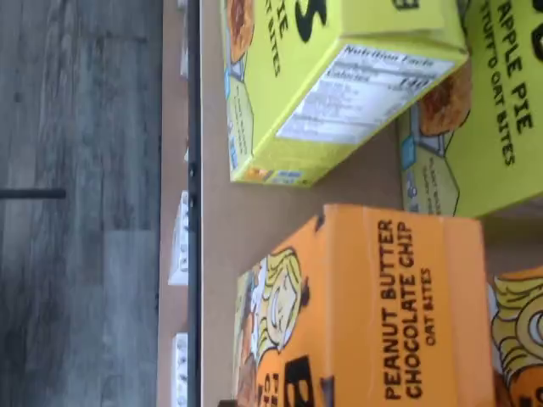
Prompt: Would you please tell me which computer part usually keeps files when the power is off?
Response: The storage drive, such as an SSD.

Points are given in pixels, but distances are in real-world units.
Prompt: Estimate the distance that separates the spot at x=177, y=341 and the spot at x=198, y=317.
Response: about 45.7 centimeters

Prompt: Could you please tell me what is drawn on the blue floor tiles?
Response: The floor is grey and wood-look, not blue tiles.

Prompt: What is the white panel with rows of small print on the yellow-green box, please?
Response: A nutrition facts label.

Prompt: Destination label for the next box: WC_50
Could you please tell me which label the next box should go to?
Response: The next box should go to WC_50.

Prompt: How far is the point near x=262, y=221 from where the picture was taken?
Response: about 29.1 centimeters

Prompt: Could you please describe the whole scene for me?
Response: Several orange and yellow-green boxes of oat bites stand on a brownish shelf, seen at a sideways tilt. The shelf's edge has a dark strip and some white labels along it. Beyond the edge is a grey, wood-look floor.

